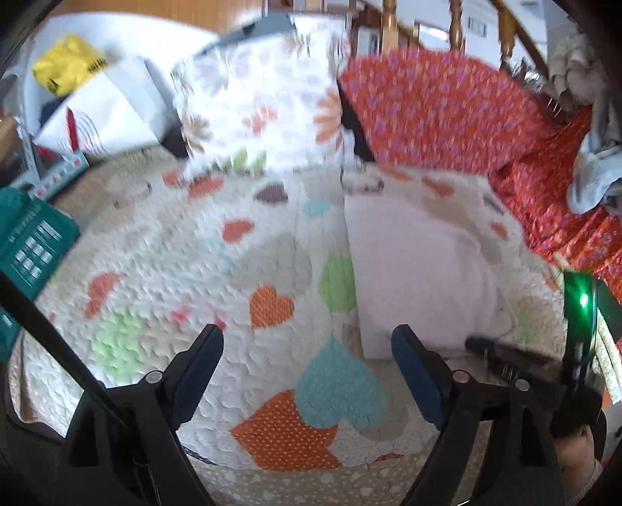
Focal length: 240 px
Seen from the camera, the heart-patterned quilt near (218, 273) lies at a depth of 31.0 centimeters.
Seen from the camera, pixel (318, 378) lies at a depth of 21.0 centimeters.
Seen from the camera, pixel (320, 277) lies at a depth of 30.4 centimeters.
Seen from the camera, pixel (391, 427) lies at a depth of 17.1 centimeters.
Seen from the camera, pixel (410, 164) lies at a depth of 60.4 centimeters.
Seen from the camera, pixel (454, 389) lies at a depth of 6.0 centimeters.
